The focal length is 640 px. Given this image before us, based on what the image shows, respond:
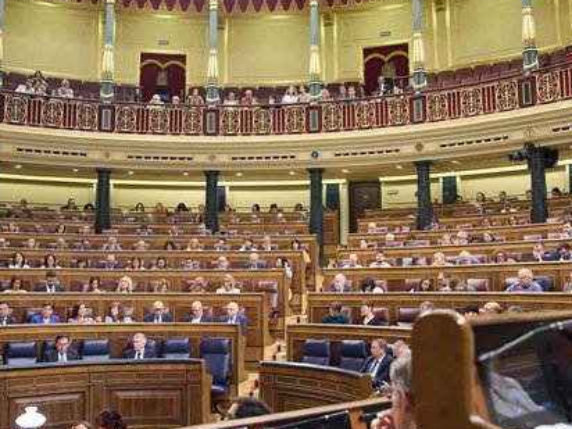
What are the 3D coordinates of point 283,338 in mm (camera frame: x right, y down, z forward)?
(-30, 1799, 9335)

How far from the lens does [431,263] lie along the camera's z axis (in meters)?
9.70

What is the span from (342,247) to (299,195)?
4.35 metres

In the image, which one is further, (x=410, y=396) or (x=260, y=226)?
(x=260, y=226)

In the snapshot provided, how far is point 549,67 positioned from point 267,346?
7.43 metres

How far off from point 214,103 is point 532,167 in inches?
276

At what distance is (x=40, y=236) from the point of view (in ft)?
37.7

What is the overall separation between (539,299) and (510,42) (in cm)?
1026

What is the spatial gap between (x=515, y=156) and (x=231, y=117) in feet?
20.3

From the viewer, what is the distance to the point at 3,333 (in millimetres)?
6791

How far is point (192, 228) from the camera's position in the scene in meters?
13.5

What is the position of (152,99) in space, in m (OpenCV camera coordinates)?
(-3.17, -2.73, 15.13)

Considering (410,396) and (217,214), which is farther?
(217,214)

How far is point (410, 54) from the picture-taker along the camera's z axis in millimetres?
16214

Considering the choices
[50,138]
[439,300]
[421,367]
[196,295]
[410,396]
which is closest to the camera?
[421,367]

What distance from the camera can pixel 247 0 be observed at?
1577 centimetres

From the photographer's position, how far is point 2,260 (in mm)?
9855

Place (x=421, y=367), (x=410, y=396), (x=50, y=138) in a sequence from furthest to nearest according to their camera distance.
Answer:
(x=50, y=138) → (x=410, y=396) → (x=421, y=367)

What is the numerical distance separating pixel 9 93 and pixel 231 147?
4.76 m

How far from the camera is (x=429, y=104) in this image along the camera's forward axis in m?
13.2

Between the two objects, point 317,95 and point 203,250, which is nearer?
point 203,250

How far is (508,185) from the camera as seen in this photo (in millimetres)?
15117

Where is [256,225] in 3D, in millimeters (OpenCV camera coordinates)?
(-663, 245, 14241)
